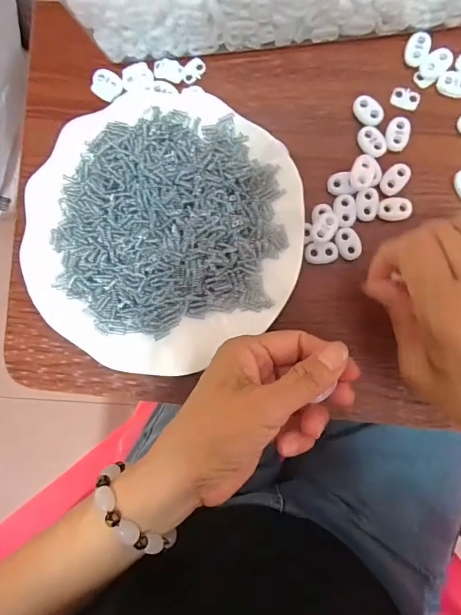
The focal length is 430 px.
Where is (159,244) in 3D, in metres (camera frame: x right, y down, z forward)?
(-0.049, -0.043, 0.297)

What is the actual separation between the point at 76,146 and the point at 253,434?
8.91 inches

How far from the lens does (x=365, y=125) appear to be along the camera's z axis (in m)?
0.30

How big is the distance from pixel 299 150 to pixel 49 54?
0.672 feet

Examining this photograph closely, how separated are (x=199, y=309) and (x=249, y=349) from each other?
61mm

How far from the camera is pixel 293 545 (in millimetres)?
366

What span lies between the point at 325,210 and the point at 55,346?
22.0 cm

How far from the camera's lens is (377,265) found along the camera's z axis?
25.1cm

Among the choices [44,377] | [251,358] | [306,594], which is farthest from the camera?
[306,594]

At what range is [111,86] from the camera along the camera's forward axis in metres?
0.31

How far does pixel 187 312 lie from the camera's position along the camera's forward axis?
0.30 metres

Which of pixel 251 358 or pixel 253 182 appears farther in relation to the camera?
pixel 253 182

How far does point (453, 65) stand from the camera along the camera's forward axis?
0.980 ft

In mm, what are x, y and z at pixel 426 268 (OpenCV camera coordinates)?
(98, -20, 216)

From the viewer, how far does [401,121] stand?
0.981 feet

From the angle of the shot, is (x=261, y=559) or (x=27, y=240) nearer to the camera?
(x=27, y=240)

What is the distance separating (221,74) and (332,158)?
0.10m

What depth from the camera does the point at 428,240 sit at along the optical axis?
0.23 metres

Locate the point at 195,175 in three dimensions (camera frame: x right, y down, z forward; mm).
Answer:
(-24, -88, 290)

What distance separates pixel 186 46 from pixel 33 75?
122 mm

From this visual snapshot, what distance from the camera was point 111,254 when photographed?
0.977 feet

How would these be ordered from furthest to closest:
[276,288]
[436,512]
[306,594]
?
[436,512] > [306,594] > [276,288]
